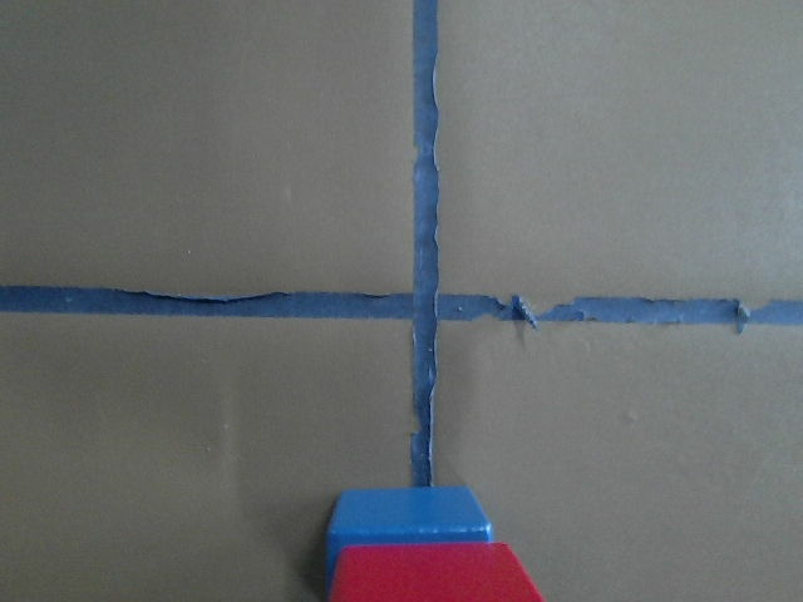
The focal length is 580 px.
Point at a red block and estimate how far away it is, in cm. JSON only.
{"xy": [410, 571], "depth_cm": 15.2}
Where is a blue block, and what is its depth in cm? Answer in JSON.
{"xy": [449, 508], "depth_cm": 19.2}
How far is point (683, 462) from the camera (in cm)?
22.6
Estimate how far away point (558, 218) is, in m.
0.230
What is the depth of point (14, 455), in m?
0.214
